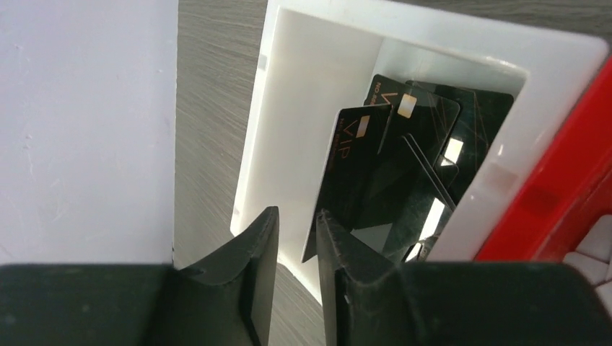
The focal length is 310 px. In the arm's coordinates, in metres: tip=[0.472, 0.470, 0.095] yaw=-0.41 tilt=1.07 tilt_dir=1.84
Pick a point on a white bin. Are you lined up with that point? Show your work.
White bin: at (303, 86)
Where the gripper would land if lowered straight down: (357, 201)
Gap right in the picture ≈ -0.014 m
Gap up in the picture ≈ 0.063 m
Picture right, in the arm's axes = (cos(yaw), sin(yaw)) = (cos(-0.41), sin(-0.41)) = (0.917, -0.399)
Picture up, in the arm's axes = (-sin(yaw), cos(yaw)) = (0.399, 0.917)
Move = gap right × picture right + gap up × picture up = -0.014 × (0.917, -0.399) + 0.063 × (0.399, 0.917) = (0.012, 0.063) m
Target = tip + move = (0.472, 0.470) + (0.012, 0.063) = (0.484, 0.533) m
Distance to move = √(0.012² + 0.063²) = 0.064 m
Lined up (within 0.02 m)? 0.064 ≥ 0.02, so no
